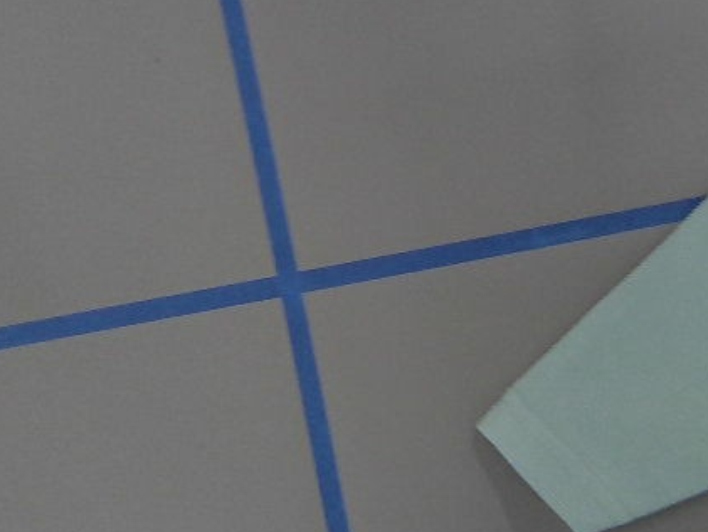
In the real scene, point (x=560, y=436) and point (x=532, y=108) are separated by 14.8 cm, point to point.
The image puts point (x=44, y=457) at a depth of 35.5 cm.
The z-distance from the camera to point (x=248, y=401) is 35.3 cm.
